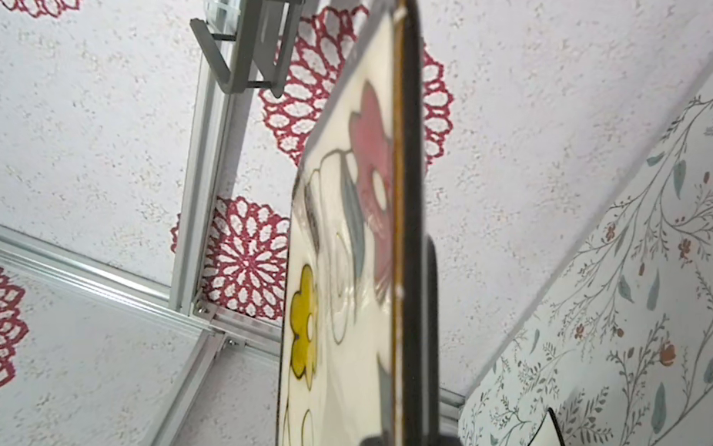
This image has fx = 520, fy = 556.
(1) I need to know if point (557, 126) is closer than 70 centimetres to the camera. (yes/no)
Solution: Yes.
(2) How far is point (533, 136) from me, looking through this camera?
Solution: About 52.0 centimetres.
(3) How far from the camera would you say point (244, 428) is?
Solution: About 71.7 centimetres.
(4) Depth-wise, which is further back, point (35, 353) or point (520, 363)?
Solution: Point (35, 353).
(5) Tell me how far into the scene point (693, 9) sits, measured from the camera.
Solution: About 41.1 centimetres.
(6) Is point (198, 144) less than 20 centimetres away from where the picture was taken? (yes/no)
Solution: No.
(7) What is the direct line distance between point (198, 144) and point (35, 353)?
Solution: About 34.7 centimetres.
